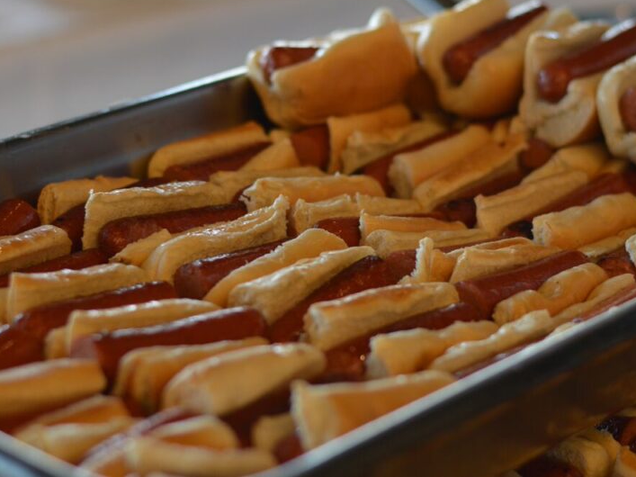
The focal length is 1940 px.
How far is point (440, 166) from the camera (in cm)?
133.2
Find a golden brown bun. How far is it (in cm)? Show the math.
Position in the image: (339, 74)
Edges: (262, 100), (410, 50)
Size in the image = √((410 − 262)² + (100 − 50)²) = 156 px
Physical size ≈ 11.1 cm
Depth = focal length × physical size ÷ size in the image = 1940 × 11.1 ÷ 156 = 138.0 cm
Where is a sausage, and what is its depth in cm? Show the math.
Position in the image: (171, 336)
Edges: (70, 355), (264, 318)
Size in the image = √((264 − 70)² + (355 − 318)²) = 197 px
Physical size ≈ 10.8 cm
Depth = focal length × physical size ÷ size in the image = 1940 × 10.8 ÷ 197 = 106.4 cm
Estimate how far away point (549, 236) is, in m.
1.236
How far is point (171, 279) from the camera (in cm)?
115.2
